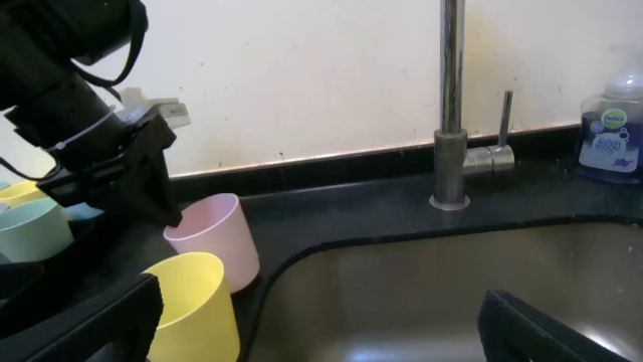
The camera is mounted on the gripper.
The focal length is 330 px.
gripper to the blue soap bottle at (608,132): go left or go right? That's right.
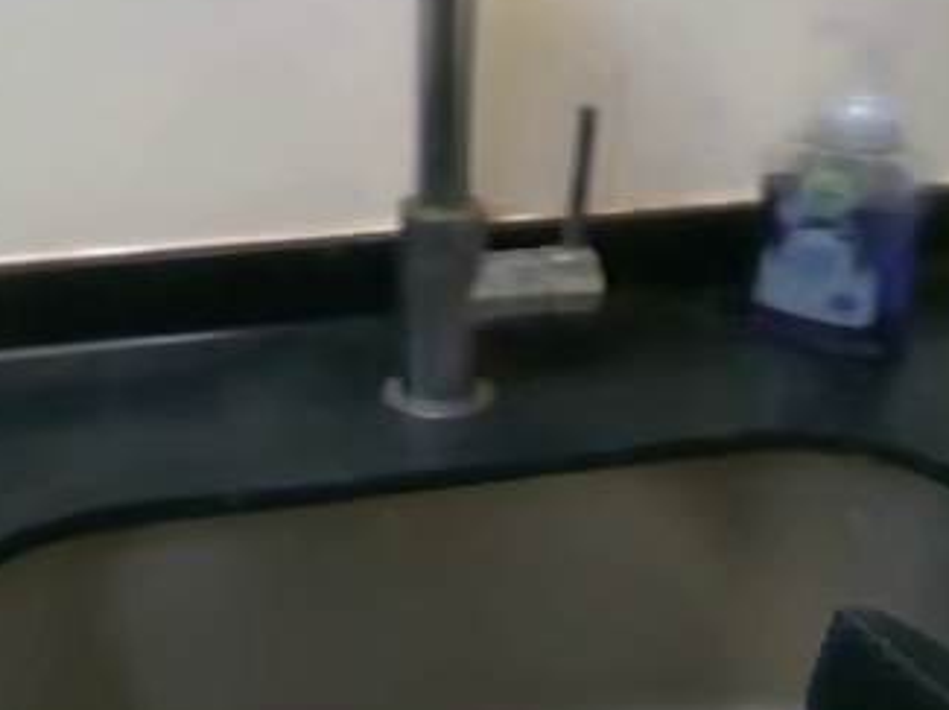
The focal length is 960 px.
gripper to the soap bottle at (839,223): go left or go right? That's right.
